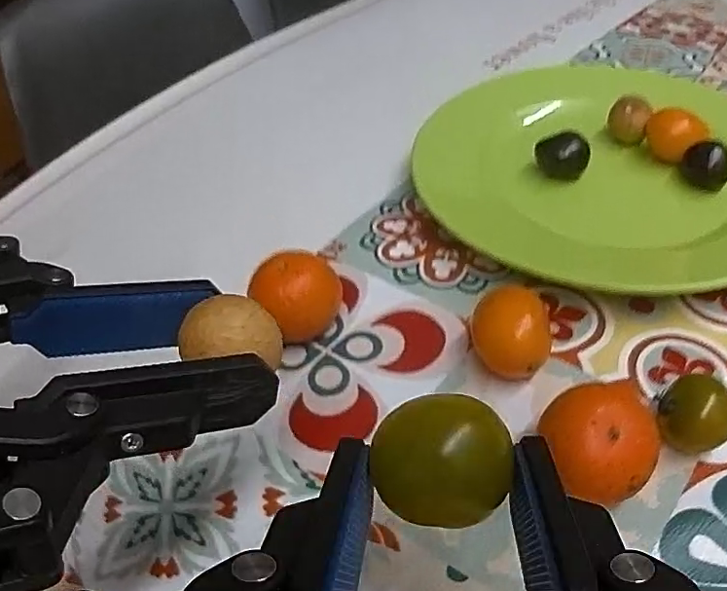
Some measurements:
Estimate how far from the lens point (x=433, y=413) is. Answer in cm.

11.0

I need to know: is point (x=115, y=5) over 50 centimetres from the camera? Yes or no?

yes

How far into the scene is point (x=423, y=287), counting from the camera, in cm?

26.3

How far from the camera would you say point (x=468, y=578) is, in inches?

6.6

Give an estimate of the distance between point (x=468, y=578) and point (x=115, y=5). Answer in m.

0.873

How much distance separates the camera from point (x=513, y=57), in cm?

43.6

